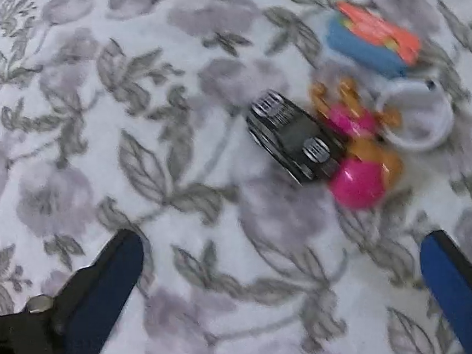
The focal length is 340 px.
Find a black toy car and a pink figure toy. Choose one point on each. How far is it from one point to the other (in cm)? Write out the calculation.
Black toy car: pixel (295, 145), depth ≈ 17.8 cm
Pink figure toy: pixel (358, 167), depth ≈ 17.7 cm
Difference across the image ≈ 3.6 cm
Depth difference = 17.8 − 17.7 = 0.1 cm
Distance = √(difference across the image² + depth difference²) = √(3.6² + 0.1²) = 3.6 cm
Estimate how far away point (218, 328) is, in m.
0.176
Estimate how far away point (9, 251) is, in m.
0.182
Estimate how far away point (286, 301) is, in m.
0.184
